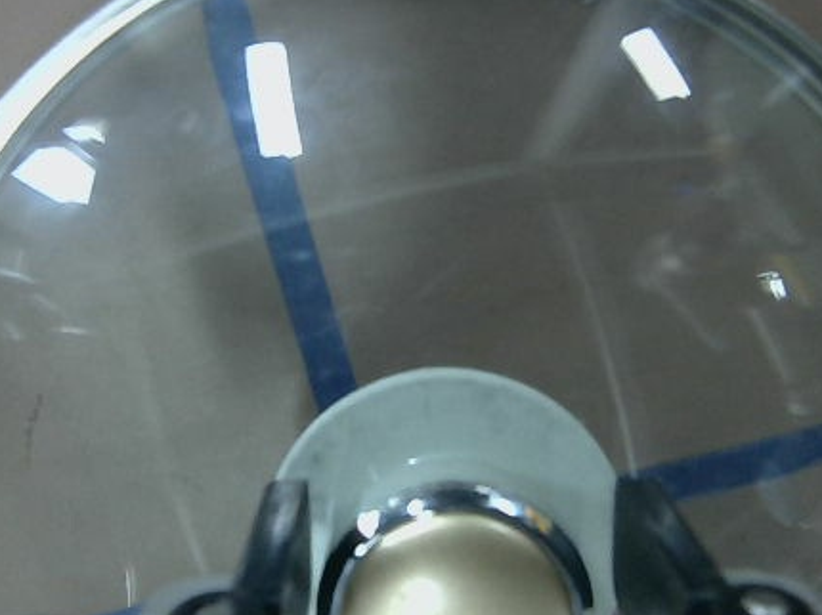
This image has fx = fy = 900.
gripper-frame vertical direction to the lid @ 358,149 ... Up.
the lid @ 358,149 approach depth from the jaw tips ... 4.8 centimeters.
